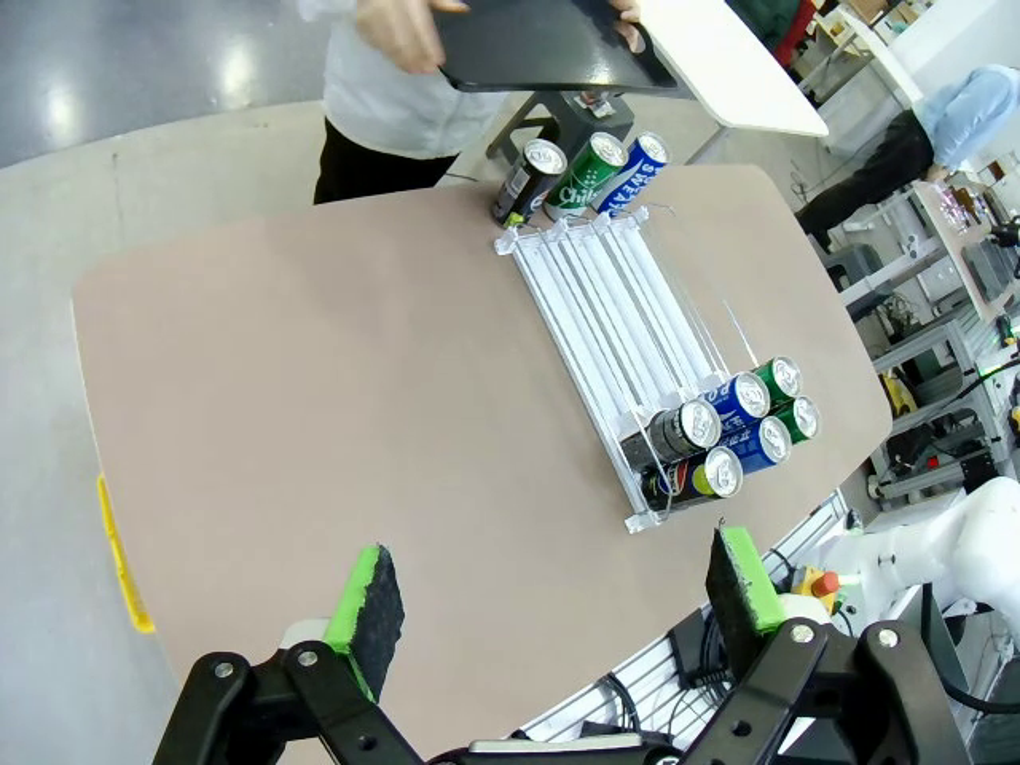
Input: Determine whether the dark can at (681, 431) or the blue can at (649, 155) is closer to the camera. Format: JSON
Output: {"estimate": "dark can"}
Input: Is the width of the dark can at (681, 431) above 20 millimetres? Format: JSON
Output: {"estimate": true}
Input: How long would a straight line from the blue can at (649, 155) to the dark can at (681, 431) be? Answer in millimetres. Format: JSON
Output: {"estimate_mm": 364}
